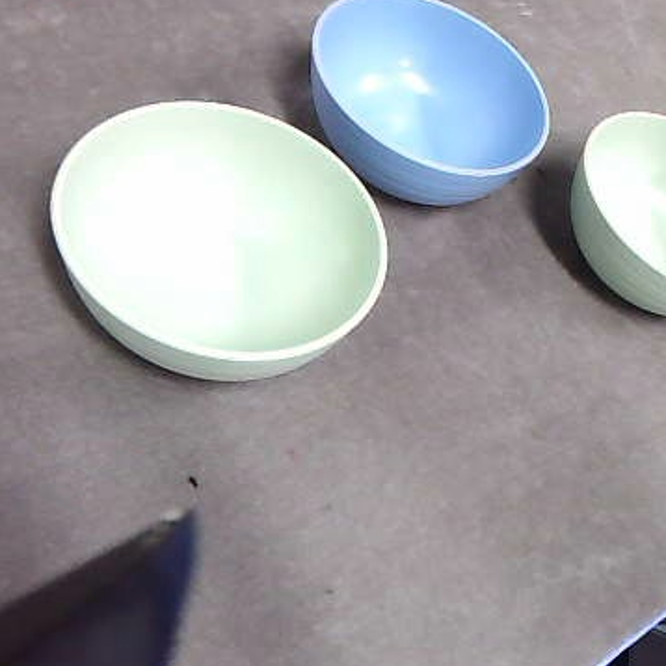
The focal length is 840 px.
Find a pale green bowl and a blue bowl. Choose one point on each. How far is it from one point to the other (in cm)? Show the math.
Pale green bowl: pixel (222, 242), depth ≈ 40.7 cm
Blue bowl: pixel (432, 108), depth ≈ 51.7 cm
Gap across the image ≈ 13.9 cm
Depth gap = 51.7 - 40.7 = 11.0 cm
Straight-line distance = √(gap across the image² + depth gap²) = √(13.9² + 11.0²) = 17.7 cm
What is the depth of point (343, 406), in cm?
39.7
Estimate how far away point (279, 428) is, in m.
0.378
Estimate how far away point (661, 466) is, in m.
0.451
